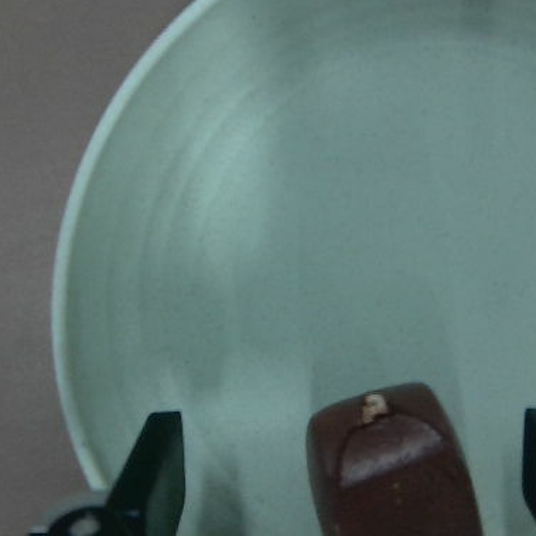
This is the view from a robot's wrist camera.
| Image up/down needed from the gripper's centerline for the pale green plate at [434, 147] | Up |
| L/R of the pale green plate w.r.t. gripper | Right |
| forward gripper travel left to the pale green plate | 28 mm |
